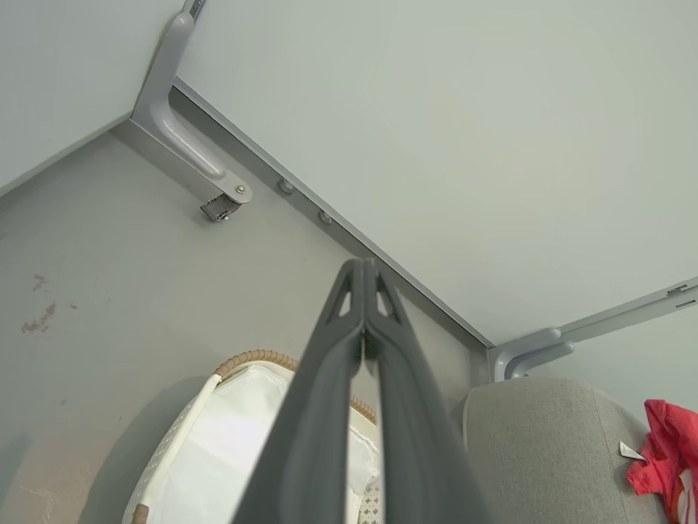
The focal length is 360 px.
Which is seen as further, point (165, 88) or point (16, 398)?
point (165, 88)

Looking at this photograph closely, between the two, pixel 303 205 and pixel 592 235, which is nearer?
pixel 592 235

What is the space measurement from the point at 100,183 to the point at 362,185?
0.416 meters

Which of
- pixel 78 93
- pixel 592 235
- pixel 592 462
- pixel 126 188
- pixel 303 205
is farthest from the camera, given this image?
pixel 303 205

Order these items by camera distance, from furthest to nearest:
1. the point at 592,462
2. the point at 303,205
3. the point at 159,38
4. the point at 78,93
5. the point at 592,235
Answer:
1. the point at 303,205
2. the point at 592,235
3. the point at 592,462
4. the point at 159,38
5. the point at 78,93

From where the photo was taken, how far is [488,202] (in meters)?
0.626

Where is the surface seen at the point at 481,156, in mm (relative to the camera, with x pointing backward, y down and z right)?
(-569, -173, 219)

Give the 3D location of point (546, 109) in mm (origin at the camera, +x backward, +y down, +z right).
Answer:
(-497, -223, 289)

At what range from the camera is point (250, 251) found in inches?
24.74

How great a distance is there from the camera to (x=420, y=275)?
30.84 inches

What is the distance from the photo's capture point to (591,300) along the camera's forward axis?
73.0 cm

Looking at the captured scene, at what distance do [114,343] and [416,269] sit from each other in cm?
56.1

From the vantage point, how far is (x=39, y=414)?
363 millimetres

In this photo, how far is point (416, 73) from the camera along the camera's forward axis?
503mm

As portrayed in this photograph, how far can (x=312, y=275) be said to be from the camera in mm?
701

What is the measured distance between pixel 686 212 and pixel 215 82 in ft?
2.676

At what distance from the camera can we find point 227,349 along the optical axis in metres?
0.525

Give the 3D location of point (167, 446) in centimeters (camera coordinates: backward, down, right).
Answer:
(-29.3, 15.3, -15.0)

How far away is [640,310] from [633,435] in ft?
1.123

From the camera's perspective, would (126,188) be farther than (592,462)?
Yes

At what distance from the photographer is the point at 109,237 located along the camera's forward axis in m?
0.484

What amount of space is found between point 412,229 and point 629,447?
0.473 meters

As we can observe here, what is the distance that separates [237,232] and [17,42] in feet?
1.329
